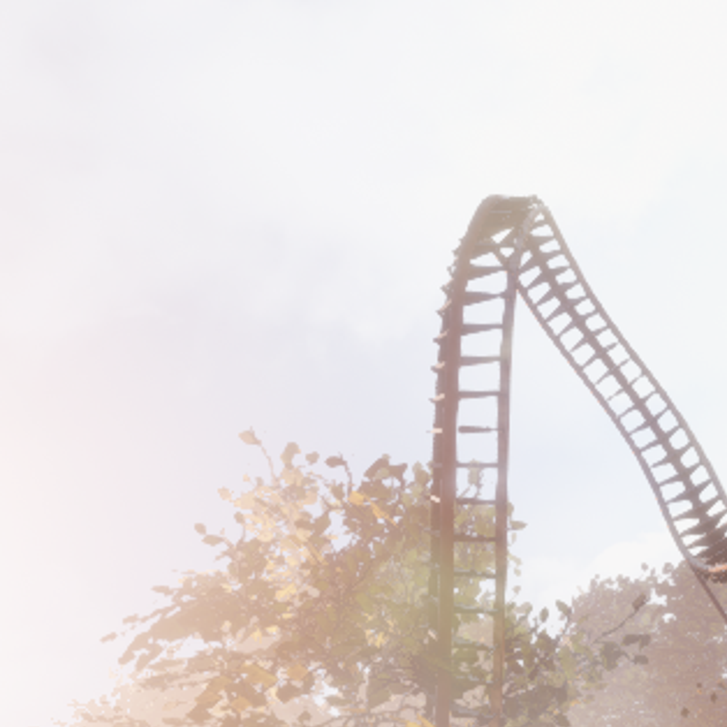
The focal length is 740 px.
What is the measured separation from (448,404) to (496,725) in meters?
8.30

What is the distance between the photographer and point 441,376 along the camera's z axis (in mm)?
20064

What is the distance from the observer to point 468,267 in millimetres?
19721

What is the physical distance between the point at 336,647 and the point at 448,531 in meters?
4.84

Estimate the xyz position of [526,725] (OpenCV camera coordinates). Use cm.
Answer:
(478, 1048, 2028)

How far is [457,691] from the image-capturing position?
1867cm

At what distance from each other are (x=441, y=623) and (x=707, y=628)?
57.7 metres

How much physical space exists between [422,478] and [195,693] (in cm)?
3504

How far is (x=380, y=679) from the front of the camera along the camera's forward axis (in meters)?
18.3

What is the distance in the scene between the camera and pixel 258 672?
1901 centimetres

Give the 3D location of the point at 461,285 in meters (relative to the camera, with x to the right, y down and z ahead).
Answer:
(2.73, -1.97, 19.36)

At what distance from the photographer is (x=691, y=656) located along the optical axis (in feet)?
217

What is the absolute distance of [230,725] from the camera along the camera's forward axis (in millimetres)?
18658

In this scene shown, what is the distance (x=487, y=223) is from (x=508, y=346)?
4072 mm

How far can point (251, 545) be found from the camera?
21.8 metres

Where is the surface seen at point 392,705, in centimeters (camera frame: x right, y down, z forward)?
(307, 3088, 6570)

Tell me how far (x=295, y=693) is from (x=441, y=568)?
5.60 meters

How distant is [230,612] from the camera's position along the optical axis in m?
22.2
